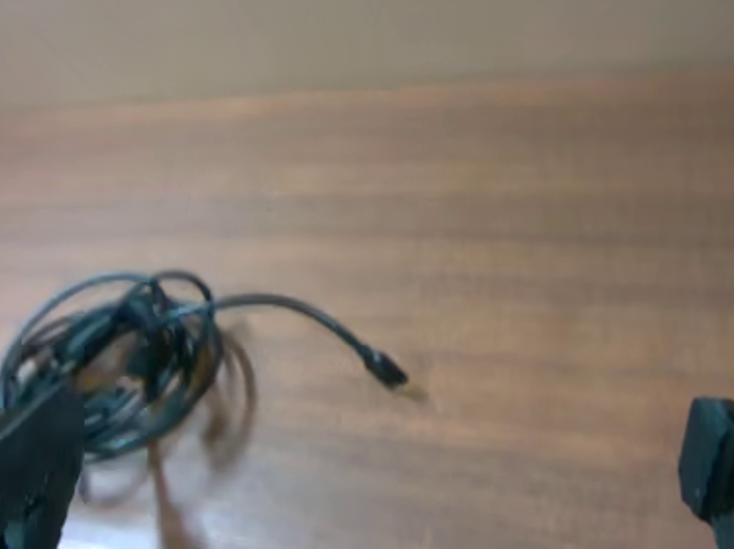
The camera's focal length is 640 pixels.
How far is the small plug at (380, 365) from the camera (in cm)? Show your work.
Physical size ≈ 2.5 cm
Edges: (367, 352), (401, 386)
Size in pixels = √((401 - 367)² + (386 - 352)²) = 48 px
Depth = focal length · physical size / size in pixels = 640 · 2.5 / 48 = 33.3 cm
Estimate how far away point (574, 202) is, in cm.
44.4
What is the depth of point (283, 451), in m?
0.330
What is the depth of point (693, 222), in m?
0.404
